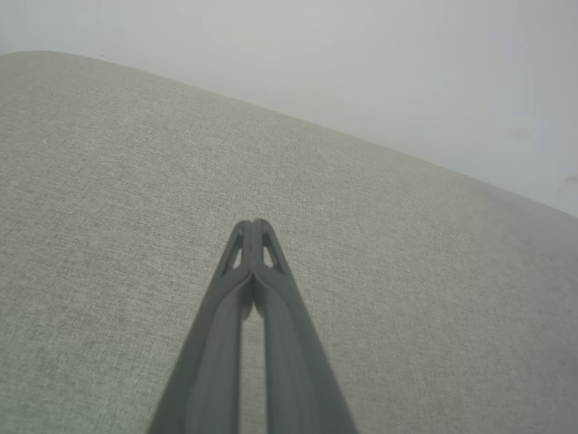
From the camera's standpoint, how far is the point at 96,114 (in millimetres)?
288

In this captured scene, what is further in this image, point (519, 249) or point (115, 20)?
point (115, 20)

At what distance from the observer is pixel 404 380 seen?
0.203 metres

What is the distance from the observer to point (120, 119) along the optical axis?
0.968ft

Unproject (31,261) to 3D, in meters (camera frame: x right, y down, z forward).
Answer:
(-0.159, 0.028, 0.168)

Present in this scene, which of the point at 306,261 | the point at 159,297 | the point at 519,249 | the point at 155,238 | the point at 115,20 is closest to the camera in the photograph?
the point at 159,297

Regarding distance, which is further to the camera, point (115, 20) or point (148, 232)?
point (115, 20)

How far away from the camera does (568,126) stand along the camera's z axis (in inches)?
25.65

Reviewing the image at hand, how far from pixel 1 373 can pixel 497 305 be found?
0.363 meters

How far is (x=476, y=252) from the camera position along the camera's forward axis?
0.326m

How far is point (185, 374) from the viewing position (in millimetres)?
56

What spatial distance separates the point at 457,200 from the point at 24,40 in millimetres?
902

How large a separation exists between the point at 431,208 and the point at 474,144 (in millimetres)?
444

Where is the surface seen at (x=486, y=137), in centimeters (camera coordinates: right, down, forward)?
(44.5, -18.1, 67.9)

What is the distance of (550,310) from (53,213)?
44.9 centimetres

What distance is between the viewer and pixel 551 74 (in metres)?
0.584

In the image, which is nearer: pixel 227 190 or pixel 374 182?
pixel 227 190

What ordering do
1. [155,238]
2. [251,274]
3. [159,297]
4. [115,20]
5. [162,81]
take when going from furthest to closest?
[115,20], [162,81], [155,238], [159,297], [251,274]

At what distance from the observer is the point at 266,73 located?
605 mm

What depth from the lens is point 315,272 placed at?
23.6cm

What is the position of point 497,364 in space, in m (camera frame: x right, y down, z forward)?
(0.162, 0.115, 0.236)

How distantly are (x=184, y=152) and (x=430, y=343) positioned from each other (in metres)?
0.270

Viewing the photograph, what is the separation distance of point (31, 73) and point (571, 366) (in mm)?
639
